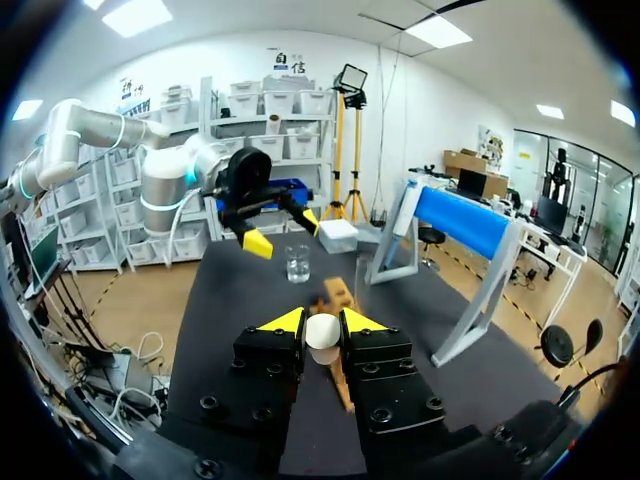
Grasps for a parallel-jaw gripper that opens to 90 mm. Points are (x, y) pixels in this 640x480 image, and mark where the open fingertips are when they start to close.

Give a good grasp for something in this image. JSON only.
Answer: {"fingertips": [[283, 261], [313, 259]]}

